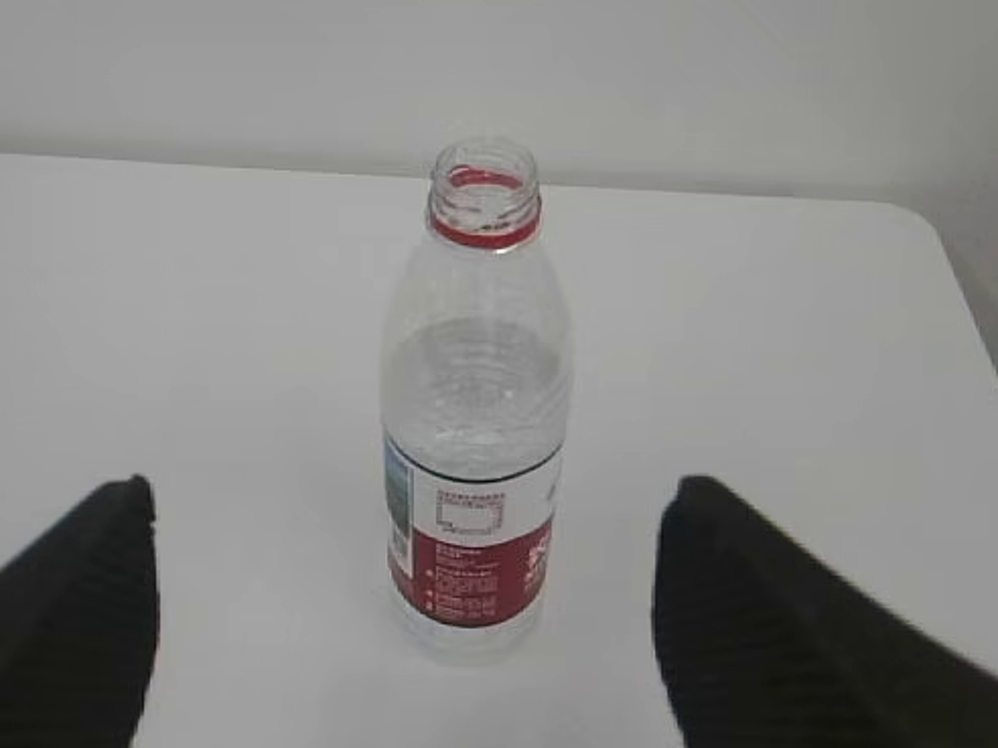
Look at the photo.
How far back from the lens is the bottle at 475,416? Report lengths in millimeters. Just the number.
301

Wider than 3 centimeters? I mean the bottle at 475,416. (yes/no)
Yes

